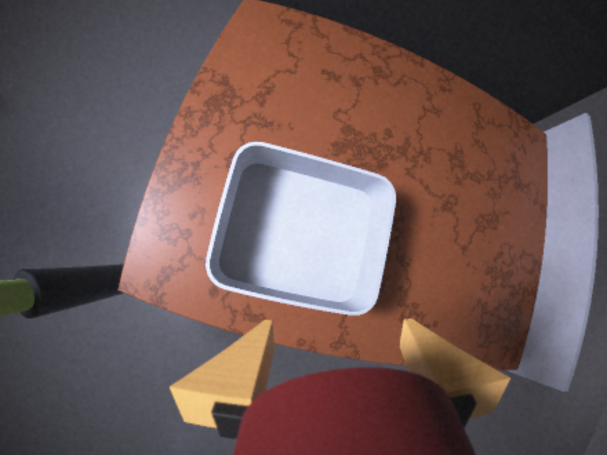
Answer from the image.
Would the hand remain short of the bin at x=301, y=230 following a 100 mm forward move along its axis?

yes

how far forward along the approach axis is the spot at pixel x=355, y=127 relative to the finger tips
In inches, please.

15.5 in.

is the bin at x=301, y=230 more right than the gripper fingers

no

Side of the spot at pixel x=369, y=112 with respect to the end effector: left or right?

Right, that's it.

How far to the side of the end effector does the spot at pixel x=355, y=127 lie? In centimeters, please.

From here, 5.4 cm to the right.

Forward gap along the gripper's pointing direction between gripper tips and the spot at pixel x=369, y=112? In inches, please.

Looks like 16.2 in.

